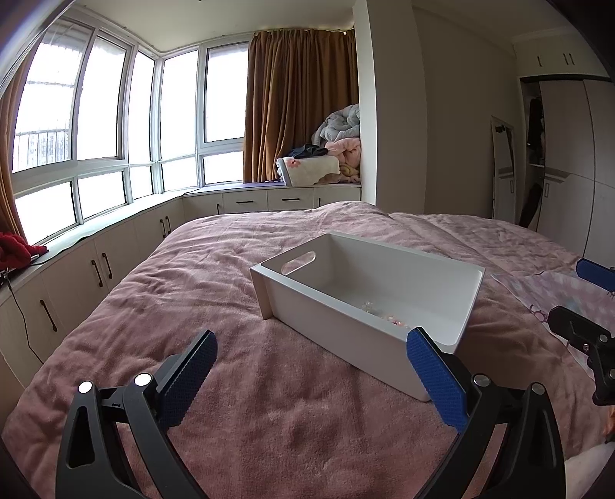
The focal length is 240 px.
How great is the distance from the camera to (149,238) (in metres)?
1.210

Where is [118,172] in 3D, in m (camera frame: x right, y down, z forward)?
(-1.713, -0.830, 1.478)

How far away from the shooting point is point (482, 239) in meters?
0.720

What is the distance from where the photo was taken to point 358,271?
42.3cm

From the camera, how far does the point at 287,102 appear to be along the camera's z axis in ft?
5.867

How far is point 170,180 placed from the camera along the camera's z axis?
2.169 meters

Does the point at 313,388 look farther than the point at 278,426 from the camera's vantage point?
Yes

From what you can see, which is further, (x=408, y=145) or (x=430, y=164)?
(x=430, y=164)

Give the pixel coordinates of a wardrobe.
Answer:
[569,154]

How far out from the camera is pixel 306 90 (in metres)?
1.793

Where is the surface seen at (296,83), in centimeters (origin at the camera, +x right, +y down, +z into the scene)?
(-12.3, -172.5, 175.0)

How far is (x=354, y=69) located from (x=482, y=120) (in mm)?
1305

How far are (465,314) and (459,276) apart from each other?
0.061 meters

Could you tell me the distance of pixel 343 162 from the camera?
1.737m

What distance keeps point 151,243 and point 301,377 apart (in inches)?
55.07

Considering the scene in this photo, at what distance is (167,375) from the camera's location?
69 millimetres

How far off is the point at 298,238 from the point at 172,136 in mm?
2354

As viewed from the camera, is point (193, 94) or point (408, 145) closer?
point (408, 145)
